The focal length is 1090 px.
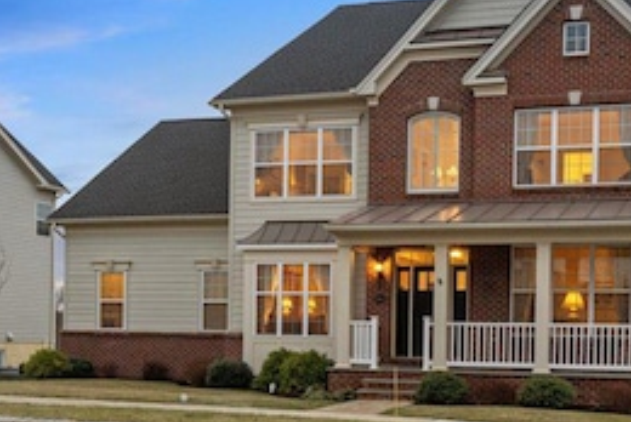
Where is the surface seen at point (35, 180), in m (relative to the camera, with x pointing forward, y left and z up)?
(45.44, 11.20, 1.27)

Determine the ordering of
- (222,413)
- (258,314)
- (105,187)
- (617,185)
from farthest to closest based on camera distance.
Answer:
1. (105,187)
2. (258,314)
3. (617,185)
4. (222,413)

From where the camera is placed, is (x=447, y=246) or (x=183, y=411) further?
(x=447, y=246)

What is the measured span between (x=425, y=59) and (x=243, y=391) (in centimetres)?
898

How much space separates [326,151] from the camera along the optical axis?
27.5m

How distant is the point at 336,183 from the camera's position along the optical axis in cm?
2731

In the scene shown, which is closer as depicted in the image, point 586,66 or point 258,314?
point 586,66

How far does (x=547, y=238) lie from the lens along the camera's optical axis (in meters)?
21.9

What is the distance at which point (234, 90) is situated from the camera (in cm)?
2864

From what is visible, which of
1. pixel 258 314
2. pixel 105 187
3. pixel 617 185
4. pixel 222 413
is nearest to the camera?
pixel 222 413

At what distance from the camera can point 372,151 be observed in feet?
85.7

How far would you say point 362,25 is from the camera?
100 ft

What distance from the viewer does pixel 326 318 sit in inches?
1053

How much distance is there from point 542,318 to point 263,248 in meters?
7.71

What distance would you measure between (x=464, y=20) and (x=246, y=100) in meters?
6.15

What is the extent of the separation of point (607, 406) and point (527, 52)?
7.92 m

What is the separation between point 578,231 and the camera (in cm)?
2156

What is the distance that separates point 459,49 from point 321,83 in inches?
161

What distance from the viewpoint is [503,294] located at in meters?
24.1

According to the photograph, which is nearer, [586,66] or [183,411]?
[183,411]

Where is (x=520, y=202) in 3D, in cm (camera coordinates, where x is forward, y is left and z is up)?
(2376, -451, 19)

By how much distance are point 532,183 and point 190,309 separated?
10822 millimetres

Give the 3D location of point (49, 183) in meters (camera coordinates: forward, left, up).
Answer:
(45.97, 10.75, 1.19)
